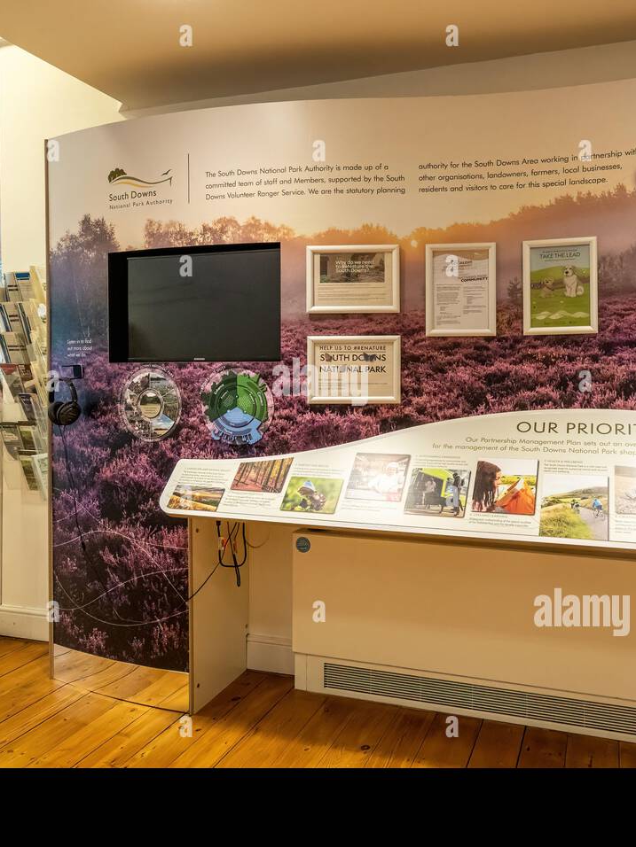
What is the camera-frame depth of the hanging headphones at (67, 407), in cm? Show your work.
Opposite edges: (67, 379), (67, 426)
True size parallel to the image plane ≈ 20.5 cm
Size in pixels = 426 - 379 = 47 px
Focal length ≈ 710 px
Depth = focal length * true size / size in pixels = 710 * 20.5 / 47 = 309.7 cm
